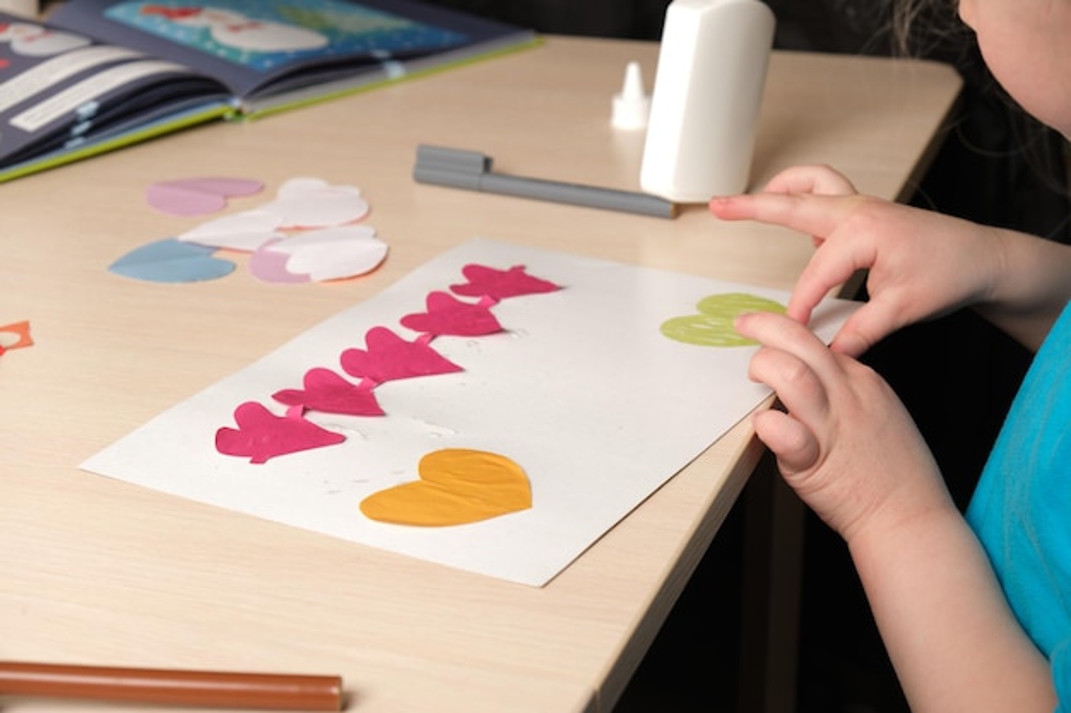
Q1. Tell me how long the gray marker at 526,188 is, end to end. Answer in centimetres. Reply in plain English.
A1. The estimated length of the gray marker at 526,188 is 15.2 cm.

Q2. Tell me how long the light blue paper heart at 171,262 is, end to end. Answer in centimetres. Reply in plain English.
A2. The estimated length of the light blue paper heart at 171,262 is 6.5 cm.

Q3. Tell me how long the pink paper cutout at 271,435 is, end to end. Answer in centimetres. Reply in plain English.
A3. The estimated length of the pink paper cutout at 271,435 is 5.5 cm.

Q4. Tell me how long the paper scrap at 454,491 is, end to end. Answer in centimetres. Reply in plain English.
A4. The estimated length of the paper scrap at 454,491 is 6.9 cm.

